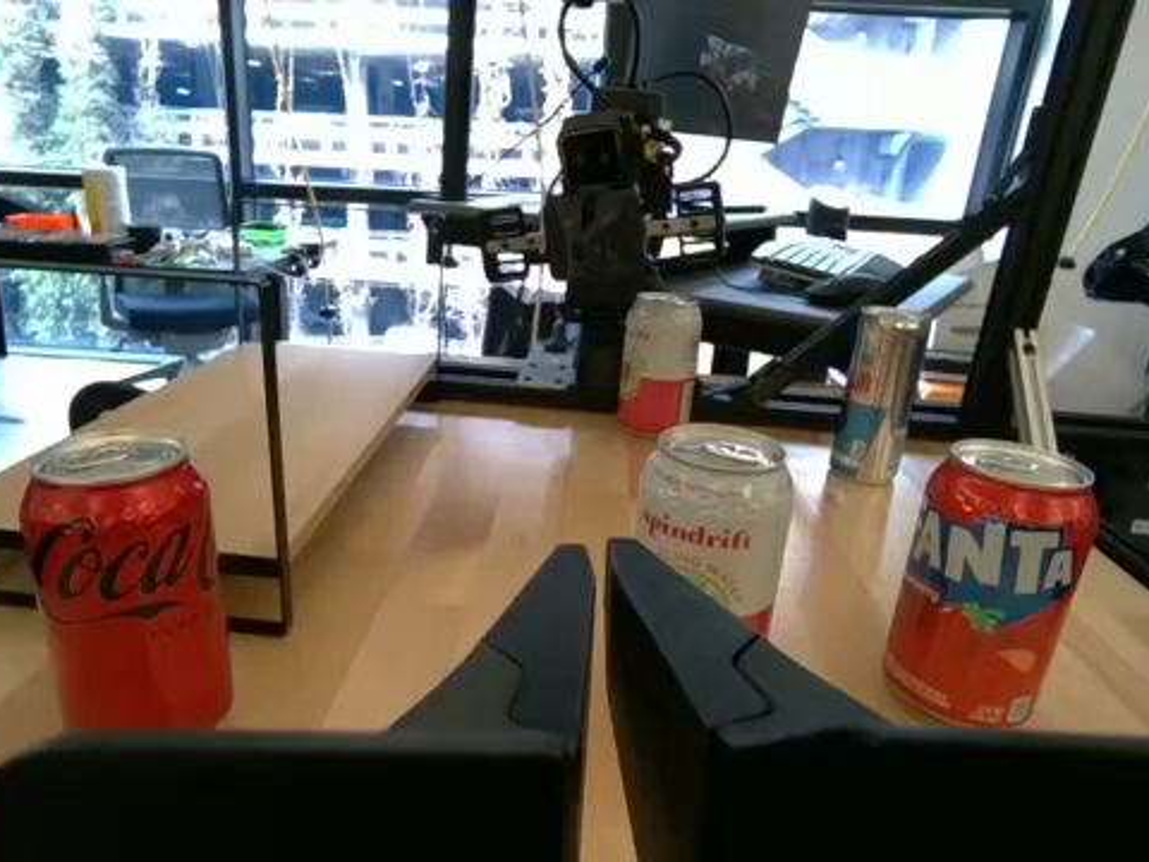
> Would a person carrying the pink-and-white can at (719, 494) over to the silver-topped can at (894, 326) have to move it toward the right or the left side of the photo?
right
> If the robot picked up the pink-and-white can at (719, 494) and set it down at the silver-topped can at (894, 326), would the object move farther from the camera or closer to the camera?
farther
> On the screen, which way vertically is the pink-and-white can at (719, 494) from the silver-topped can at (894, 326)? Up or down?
down
